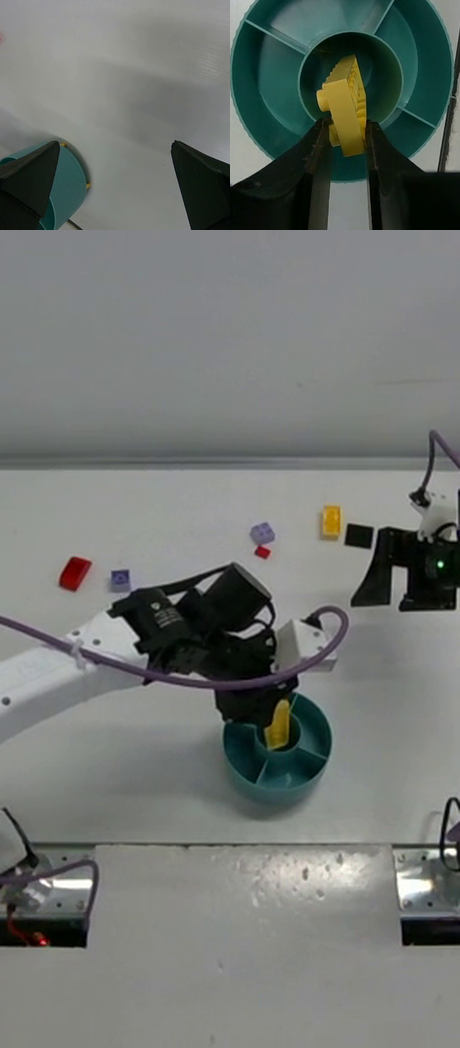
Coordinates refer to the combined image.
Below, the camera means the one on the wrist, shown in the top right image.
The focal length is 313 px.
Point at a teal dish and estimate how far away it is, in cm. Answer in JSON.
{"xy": [245, 80], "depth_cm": 22.1}
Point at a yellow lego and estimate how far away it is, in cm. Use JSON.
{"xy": [345, 107], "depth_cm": 12.8}
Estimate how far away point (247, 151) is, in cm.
29.6
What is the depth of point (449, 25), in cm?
30.5
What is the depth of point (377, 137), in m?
0.115
